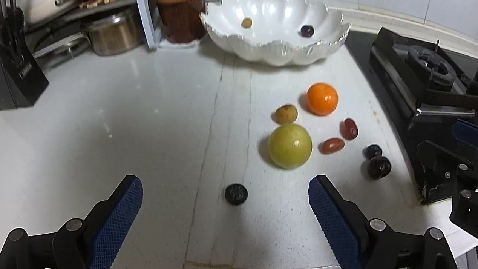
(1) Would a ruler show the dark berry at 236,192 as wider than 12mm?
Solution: Yes.
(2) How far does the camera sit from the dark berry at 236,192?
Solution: About 22cm.
